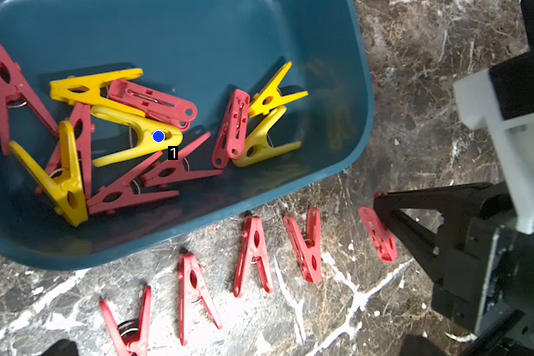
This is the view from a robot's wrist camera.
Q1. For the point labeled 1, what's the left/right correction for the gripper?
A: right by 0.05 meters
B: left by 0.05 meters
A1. B

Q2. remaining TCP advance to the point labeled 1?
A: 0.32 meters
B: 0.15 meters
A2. B

